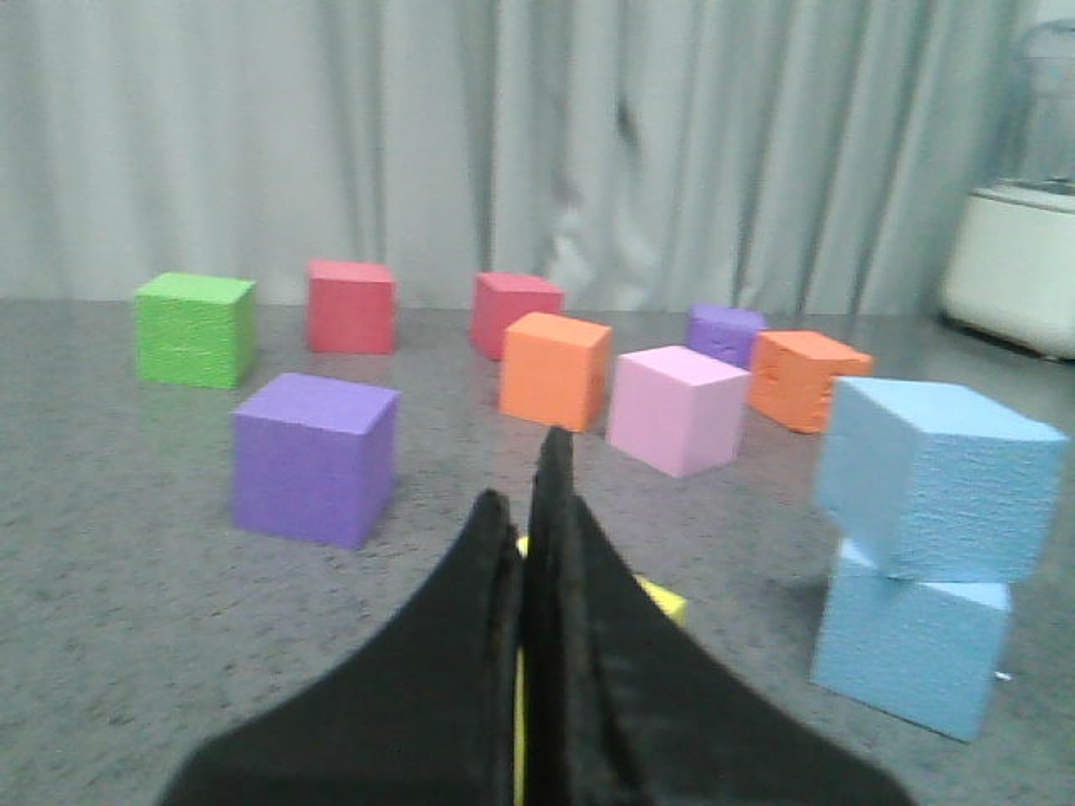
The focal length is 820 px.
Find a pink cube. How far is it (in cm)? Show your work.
Pixel: (677, 398)
Edge pixels: (612, 400), (741, 422)
Size in the image = √((741 - 612)² + (422 - 400)²) = 131 px
Physical size ≈ 8.4 cm
Distance = focal length × physical size / size in the image = 820 × 8.4 / 131 = 52.6 cm
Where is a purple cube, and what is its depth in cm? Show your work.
Pixel: (314, 437)
Edge pixels: (301, 538), (324, 379)
Size in the image = √((324 - 301)² + (538 - 379)²) = 161 px
Physical size ≈ 7.9 cm
Distance = focal length × physical size / size in the image = 820 × 7.9 / 161 = 40.2 cm
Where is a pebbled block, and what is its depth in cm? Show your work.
Pixel: (195, 336)
Edge pixels: (195, 276), (195, 385)
Size in the image = 385 - 276 = 109 px
Physical size ≈ 7.6 cm
Distance = focal length × physical size / size in the image = 820 × 7.6 / 109 = 57.2 cm
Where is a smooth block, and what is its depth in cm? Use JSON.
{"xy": [938, 477], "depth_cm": 29.4}
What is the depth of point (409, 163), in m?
0.741
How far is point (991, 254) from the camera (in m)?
0.962
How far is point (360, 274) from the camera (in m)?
0.641
